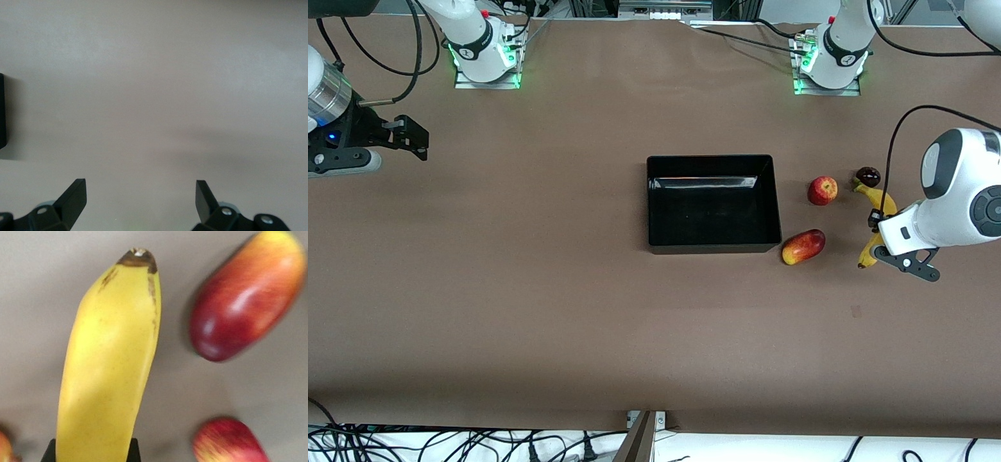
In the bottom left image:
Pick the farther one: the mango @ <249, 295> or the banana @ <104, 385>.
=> The mango
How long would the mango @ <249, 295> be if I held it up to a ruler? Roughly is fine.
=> 117 millimeters
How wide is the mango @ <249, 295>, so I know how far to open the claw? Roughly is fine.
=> 63 millimeters
